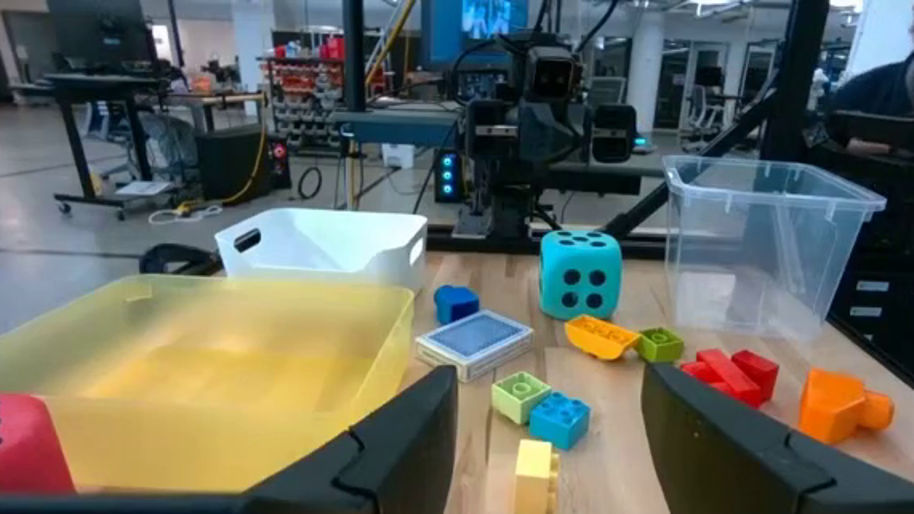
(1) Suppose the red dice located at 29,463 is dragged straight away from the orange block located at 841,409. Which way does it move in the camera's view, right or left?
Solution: left
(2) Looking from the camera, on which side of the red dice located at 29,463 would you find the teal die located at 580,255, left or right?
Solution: right
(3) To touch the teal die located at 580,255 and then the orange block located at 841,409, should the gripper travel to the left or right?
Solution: right
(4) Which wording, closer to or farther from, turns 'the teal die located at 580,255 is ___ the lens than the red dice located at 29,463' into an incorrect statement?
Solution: closer to
